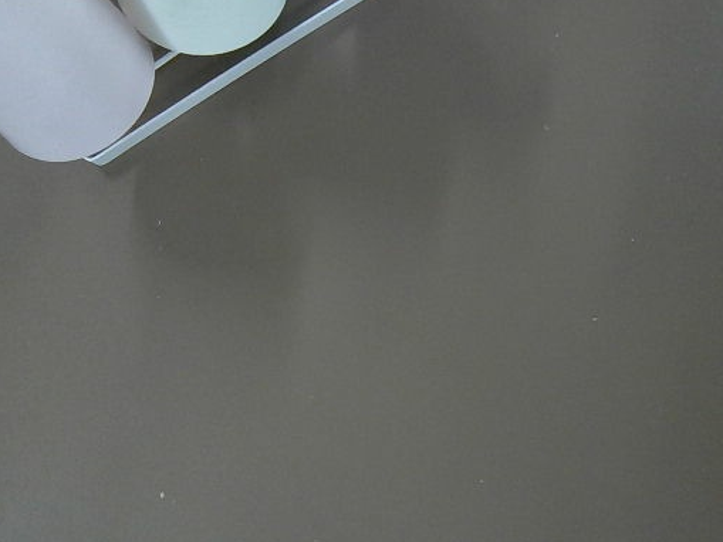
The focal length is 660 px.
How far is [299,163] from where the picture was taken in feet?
1.22

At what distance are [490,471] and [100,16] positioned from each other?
294 mm

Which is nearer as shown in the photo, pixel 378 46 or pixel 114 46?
pixel 114 46

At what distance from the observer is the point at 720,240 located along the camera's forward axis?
0.37 meters

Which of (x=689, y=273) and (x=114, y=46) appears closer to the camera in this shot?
(x=114, y=46)

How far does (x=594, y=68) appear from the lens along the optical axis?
371 millimetres

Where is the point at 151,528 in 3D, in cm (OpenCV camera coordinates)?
(-11.8, 14.5, 36.9)

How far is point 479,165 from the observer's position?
1.216ft

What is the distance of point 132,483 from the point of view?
0.37 m

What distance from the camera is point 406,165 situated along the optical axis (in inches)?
14.63

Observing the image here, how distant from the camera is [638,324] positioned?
0.37m

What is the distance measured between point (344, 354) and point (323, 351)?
12mm

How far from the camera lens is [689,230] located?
1.204 feet

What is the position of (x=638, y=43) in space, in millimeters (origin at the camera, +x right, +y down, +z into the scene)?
(155, -127, 370)

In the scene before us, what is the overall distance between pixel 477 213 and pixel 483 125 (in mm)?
49

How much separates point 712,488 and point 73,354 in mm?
364

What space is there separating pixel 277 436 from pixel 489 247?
159 mm

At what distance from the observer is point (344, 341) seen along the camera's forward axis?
370mm

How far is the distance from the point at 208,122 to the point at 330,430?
18.7 centimetres

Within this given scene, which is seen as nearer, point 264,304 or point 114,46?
point 114,46

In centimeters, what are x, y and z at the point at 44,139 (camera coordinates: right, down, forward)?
(-13.0, -5.4, 27.1)
